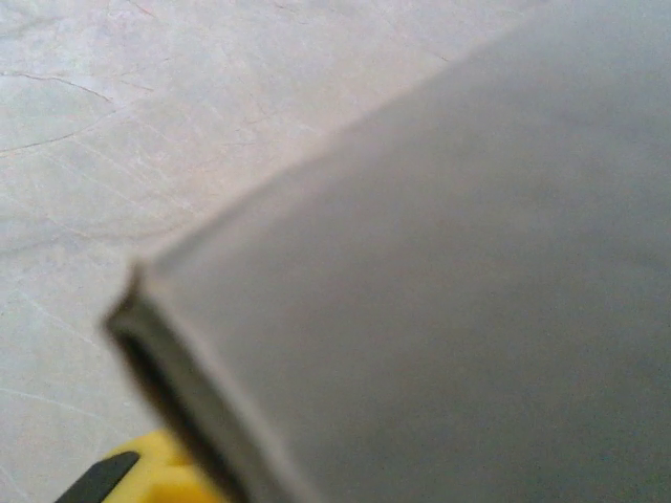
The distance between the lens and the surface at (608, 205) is 6.6 inches.
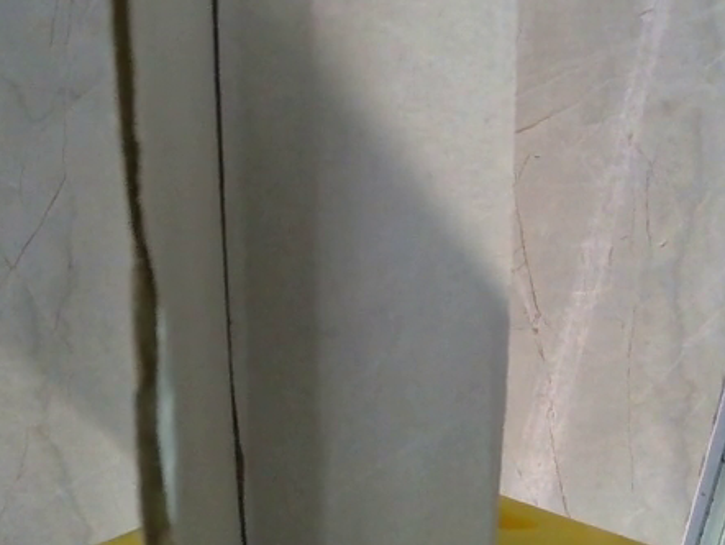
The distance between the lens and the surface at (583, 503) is 7.8 inches.
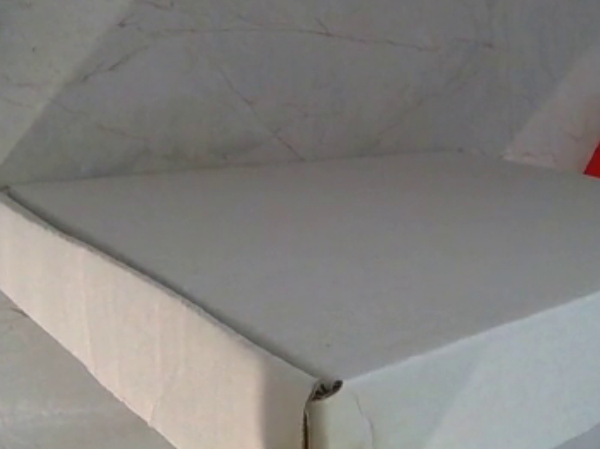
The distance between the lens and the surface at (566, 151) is 14.2 inches.
